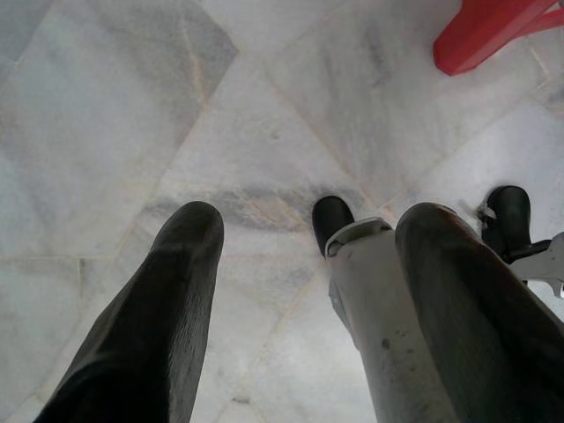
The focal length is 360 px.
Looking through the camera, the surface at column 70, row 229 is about 64.5 cm away.
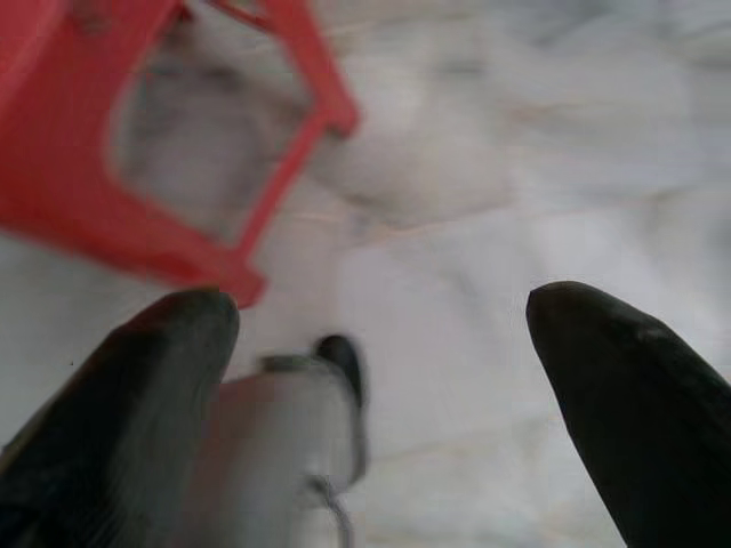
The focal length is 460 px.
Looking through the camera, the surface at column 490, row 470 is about 61.6 cm away.
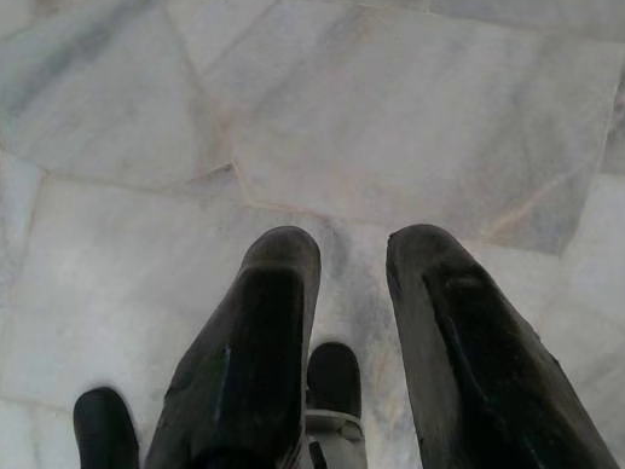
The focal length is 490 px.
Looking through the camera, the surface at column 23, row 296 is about 69.3 cm away.
